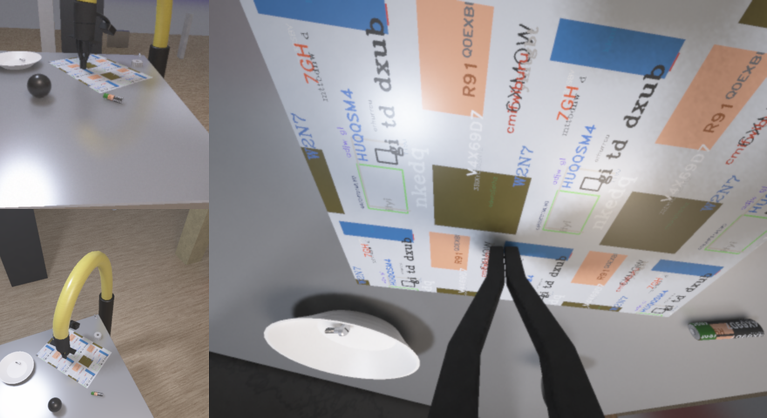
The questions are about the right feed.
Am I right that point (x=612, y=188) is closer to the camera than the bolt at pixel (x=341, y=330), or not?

Yes

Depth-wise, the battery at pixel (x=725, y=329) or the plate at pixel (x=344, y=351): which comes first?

The battery is closer to the camera.

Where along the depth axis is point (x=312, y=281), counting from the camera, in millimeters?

Roughly 177 mm.

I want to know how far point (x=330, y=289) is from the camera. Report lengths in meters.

Maybe 0.184 m.

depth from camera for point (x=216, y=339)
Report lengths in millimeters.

Around 259 mm.

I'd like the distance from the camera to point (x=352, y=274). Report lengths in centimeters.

About 17.0 cm.

